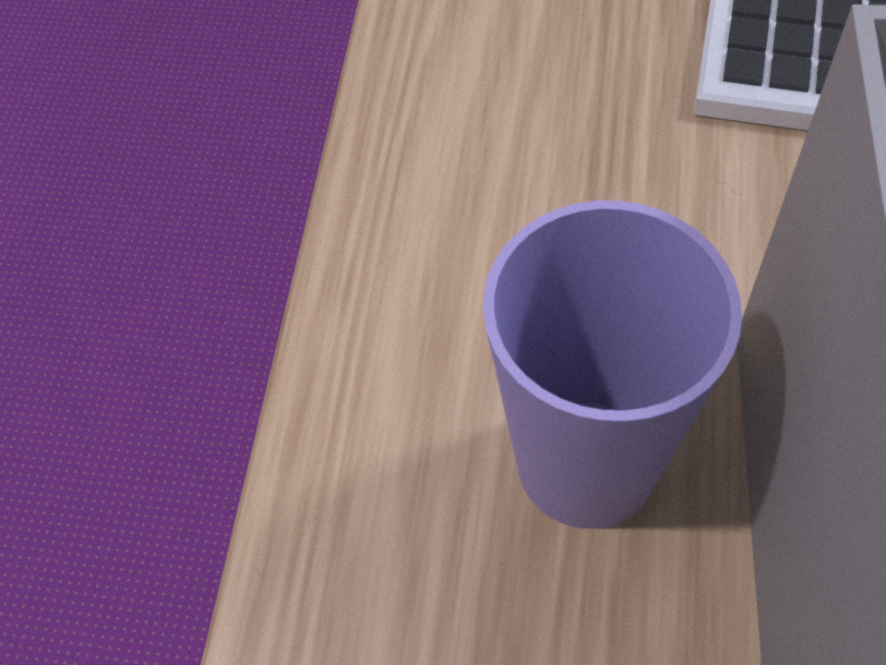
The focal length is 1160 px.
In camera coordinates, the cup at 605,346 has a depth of 39.7 cm.
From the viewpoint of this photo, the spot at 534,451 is 35.6 cm away.
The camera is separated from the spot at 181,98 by 151.3 cm.
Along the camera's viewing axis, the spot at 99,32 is 157.7 cm out.
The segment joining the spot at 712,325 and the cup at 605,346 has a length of 6.2 cm.
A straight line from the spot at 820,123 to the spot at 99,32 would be 142.1 cm long.
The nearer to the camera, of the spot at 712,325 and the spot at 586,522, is the spot at 712,325.
